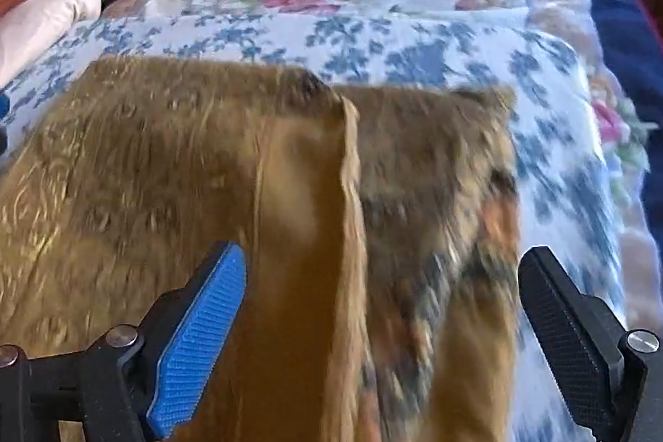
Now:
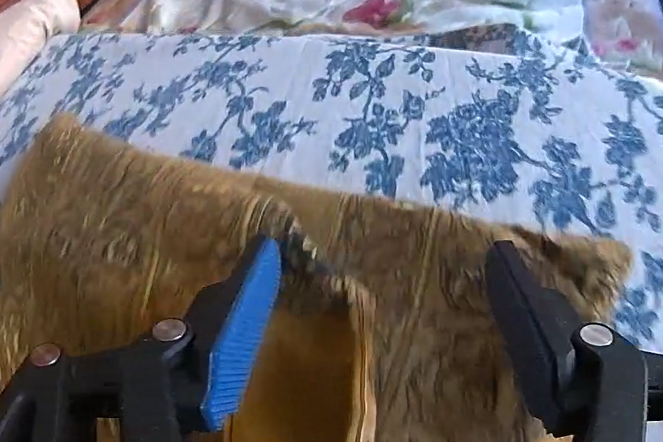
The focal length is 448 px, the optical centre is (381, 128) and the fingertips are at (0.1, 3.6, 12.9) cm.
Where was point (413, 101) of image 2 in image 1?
[375, 45]
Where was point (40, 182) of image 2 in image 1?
[95, 87]
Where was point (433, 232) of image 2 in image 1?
[388, 94]
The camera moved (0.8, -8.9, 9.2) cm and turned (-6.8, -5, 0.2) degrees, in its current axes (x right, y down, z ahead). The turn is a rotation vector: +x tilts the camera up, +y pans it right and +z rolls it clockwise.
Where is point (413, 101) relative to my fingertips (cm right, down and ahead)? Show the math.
Match in image 1: (375, 45)
Lens distortion: small
With the camera's turn undone = (375, 45) rotated by (6.8, 5, -0.2) degrees = (414, -12)
Disparity in y = -12 − 101 = -113 px
Pixels from centre = -12 − 128 = -140 px
Depth = (focal length × move down − pixels from centre × move ahead) ÷ disparity = (448 × (-8.9) − (-140) × 9.2) ÷ (-113) = (-3987.2 − (-1288)) ÷ (-113) = -2699.2 ÷ (-113) = 23.9 cm
Right of the camera = (x − centre x) × depth ÷ focal length = (413 − 381) × 23.9 ÷ 448 = 1.7 cm
Down from the camera = (y − centre y) × depth ÷ focal length = (101 − 128) × 23.9 ÷ 448 = -1.4 cm
From the fingertips = (right, down, depth) − fingertips = (1.7, -1.4, 23.9) − (0.1, 3.6, 12.9) = (1.6, -5.0, 11.0) cm
Between the fingers? no
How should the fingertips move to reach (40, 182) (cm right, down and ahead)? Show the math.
Match in image 1: (95, 87)
Lens distortion: too large to triangulate
Depth by eye ≈ 20.1 cm
Right of the camera ≈ -19.7 cm
Down from the camera ≈ 3.1 cm
From the fingertips = (right, down, depth) − fingertips = (-19.7, 3.1, 20.1) − (0.1, 3.6, 12.9) = (-19.8, -0.5, 7.2) cm
Between the fingers? no
